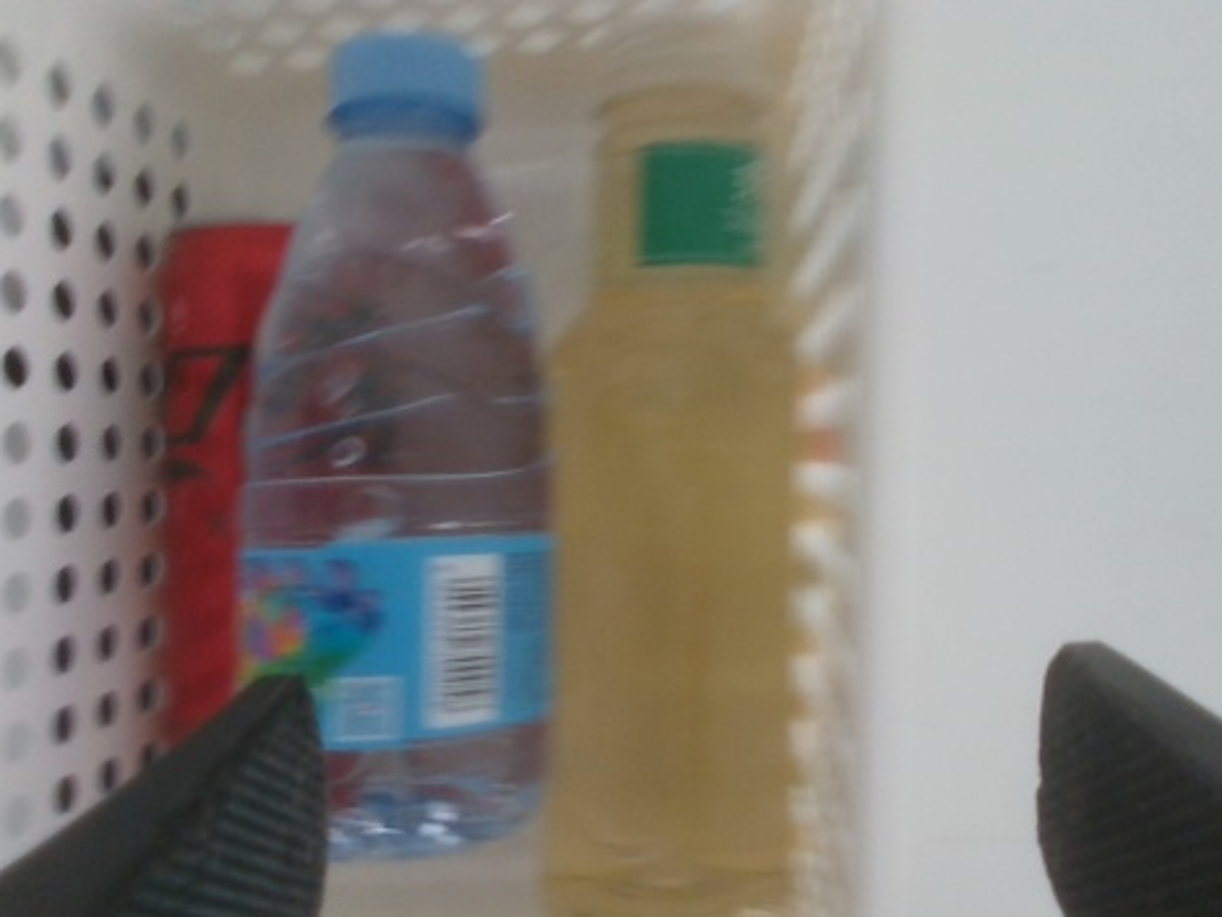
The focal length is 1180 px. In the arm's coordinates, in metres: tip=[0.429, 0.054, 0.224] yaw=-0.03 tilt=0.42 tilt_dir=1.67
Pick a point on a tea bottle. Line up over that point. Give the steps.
Tea bottle: pixel (668, 530)
Going straight down, the gripper lands at: (716, 628)
Error right in the picture ≈ -0.010 m
Error up in the picture ≈ 0.022 m
Picture right, in the arm's axes = (cos(yaw), sin(yaw)) = (cos(-0.03), sin(-0.03)) = (1.000, -0.030)
Picture up, in the arm's axes = (-sin(yaw), cos(yaw)) = (0.030, 1.000)
Move = error right × picture right + error up × picture up = -0.010 × (1.000, -0.030) + 0.022 × (0.030, 1.000) = (-0.009, 0.022) m
New position = tip + move = (0.429, 0.054) + (-0.009, 0.022) = (0.420, 0.076) m
Length of the move = √((-0.009)² + 0.022²) = 0.024 m
Already lined up (within 0.02 m)? 0.024 ≥ 0.02, so no
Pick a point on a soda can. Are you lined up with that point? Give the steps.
Soda can: pixel (214, 475)
Going straight down, the gripper lands at: (716, 628)
Error right in the picture ≈ -0.120 m
Error up in the picture ≈ 0.037 m
Picture right, in the arm's axes = (cos(yaw), sin(yaw)) = (cos(-0.03), sin(-0.03)) = (1.000, -0.030)
Picture up, in the arm's axes = (-sin(yaw), cos(yaw)) = (0.030, 1.000)
Move = error right × picture right + error up × picture up = -0.120 × (1.000, -0.030) + 0.037 × (0.030, 1.000) = (-0.119, 0.041) m
New position = tip + move = (0.429, 0.054) + (-0.119, 0.041) = (0.310, 0.095) m
Length of the move = √((-0.119)² + 0.041²) = 0.126 m
Lined up (within 0.02 m)? 0.126 ≥ 0.02, so no
